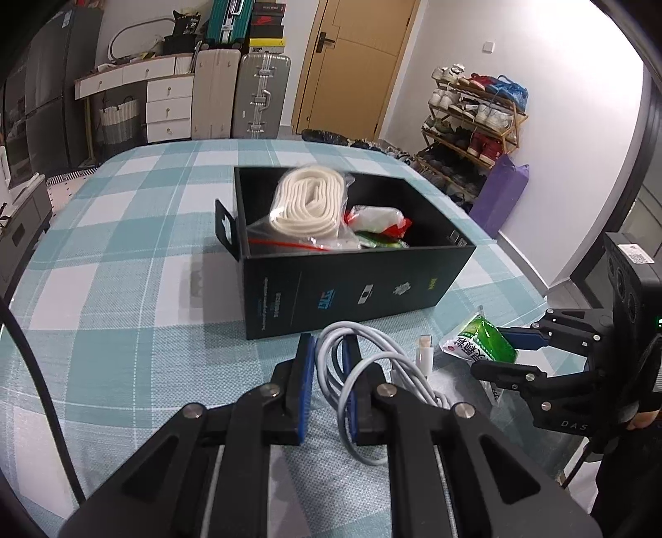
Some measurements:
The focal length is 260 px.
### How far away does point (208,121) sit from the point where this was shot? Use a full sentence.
Point (208,121) is at a depth of 1.372 metres.

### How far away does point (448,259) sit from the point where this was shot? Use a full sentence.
Point (448,259) is at a depth of 0.177 metres.

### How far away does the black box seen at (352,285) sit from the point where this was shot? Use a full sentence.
The black box seen at (352,285) is at a depth of 0.157 metres.

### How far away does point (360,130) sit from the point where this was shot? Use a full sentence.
Point (360,130) is at a depth of 2.274 metres.

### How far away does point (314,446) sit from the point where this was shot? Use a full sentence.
Point (314,446) is at a depth of 0.122 metres.

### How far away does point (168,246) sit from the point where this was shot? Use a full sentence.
Point (168,246) is at a depth of 0.206 metres.

